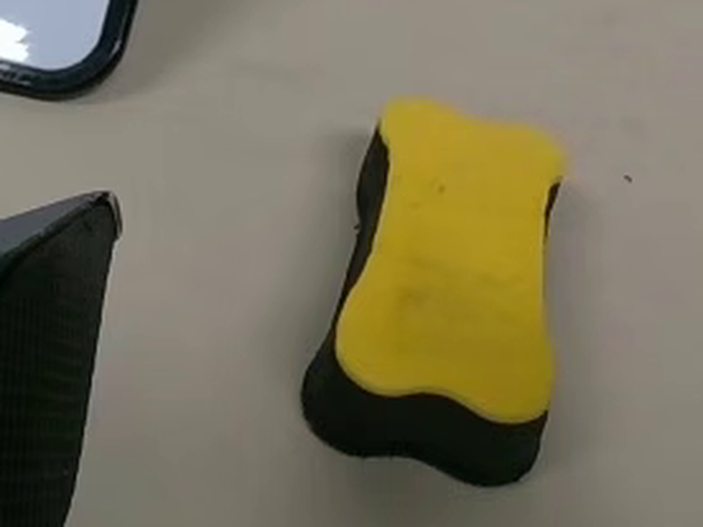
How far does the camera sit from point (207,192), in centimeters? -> 20.1 cm
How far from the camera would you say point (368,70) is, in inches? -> 9.4 in
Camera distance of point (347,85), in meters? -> 0.233 m
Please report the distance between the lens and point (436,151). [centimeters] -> 19.7 cm
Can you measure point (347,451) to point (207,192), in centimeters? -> 6.3 cm
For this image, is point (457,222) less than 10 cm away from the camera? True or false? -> false
